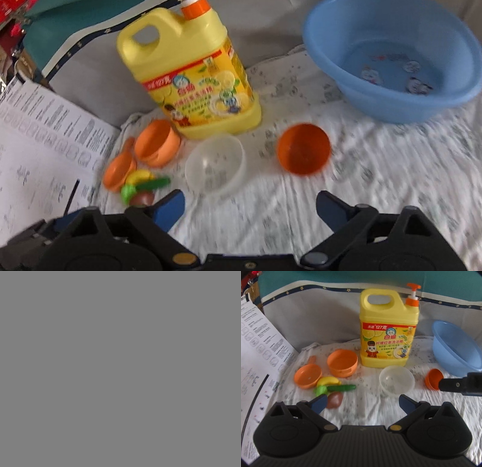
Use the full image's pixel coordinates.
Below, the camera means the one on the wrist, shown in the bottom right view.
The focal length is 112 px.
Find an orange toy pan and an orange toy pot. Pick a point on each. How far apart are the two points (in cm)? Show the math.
Orange toy pan: at (307, 375), depth ≈ 32.8 cm
Orange toy pot: at (342, 363), depth ≈ 35.6 cm
Gap across the image ≈ 11.6 cm
Depth gap = 35.6 - 32.8 = 2.8 cm
Total distance = sqrt(gap across the image^2 + depth gap^2) = sqrt(11.6^2 + 2.8^2) = 11.9 cm
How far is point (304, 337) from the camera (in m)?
0.451
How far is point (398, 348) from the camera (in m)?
0.297
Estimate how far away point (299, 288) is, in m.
0.300
